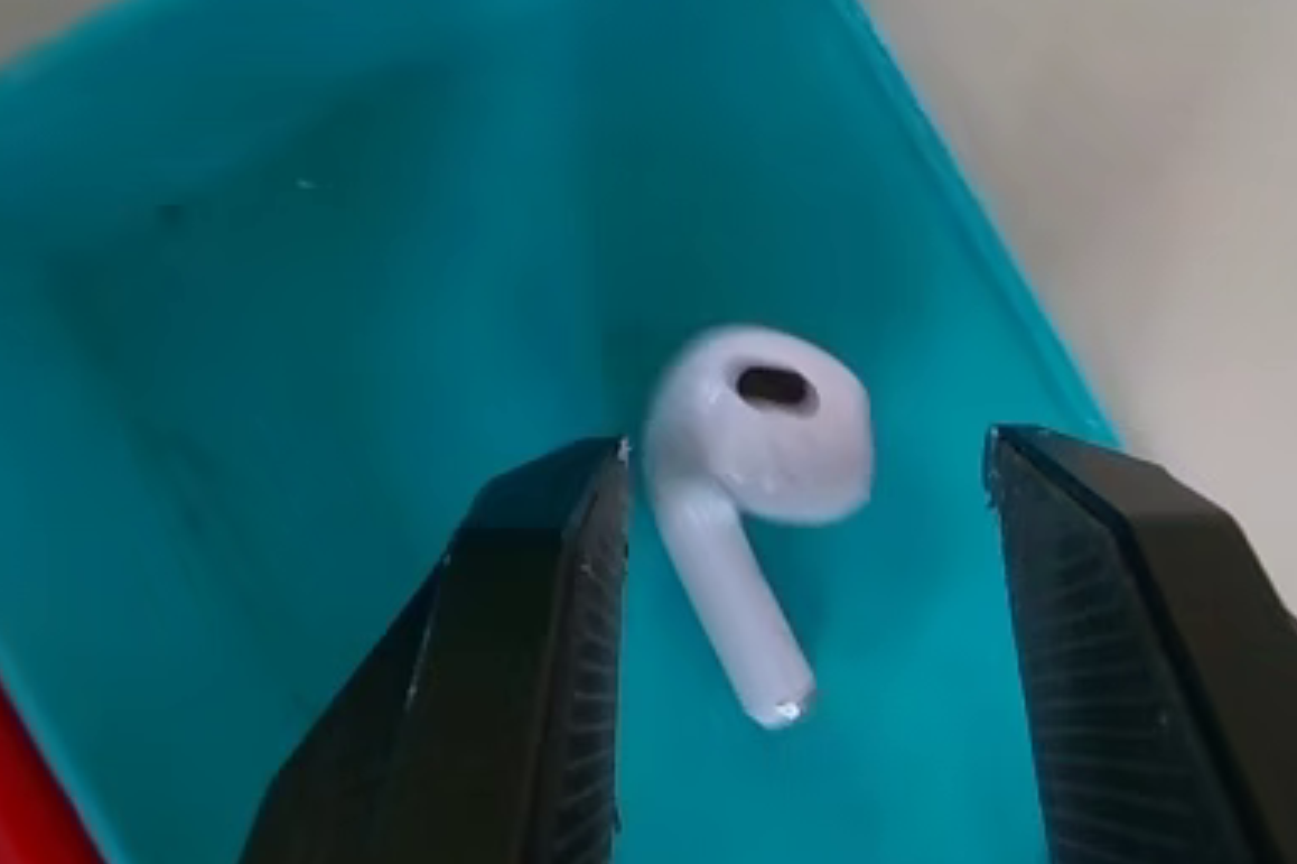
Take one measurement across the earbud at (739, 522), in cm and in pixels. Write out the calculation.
Physical span ≈ 2.5 cm
Opposite edges: (709, 635), (791, 336)
Span in pixels = sqrt((791 - 709)^2 + (635 - 336)^2) = 310 px
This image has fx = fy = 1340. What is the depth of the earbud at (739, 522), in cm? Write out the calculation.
Distance from the camera = focal length * physical span / span in pixels = 1340 * 2.5 / 310 = 10.8 cm
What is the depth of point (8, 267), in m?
0.11
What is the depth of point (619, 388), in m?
0.11
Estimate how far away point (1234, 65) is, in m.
0.12
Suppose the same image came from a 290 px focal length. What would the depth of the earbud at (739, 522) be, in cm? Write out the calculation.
Distance from the camera = focal length * physical span / span in pixels = 290 * 2.5 / 310 = 2.3 cm
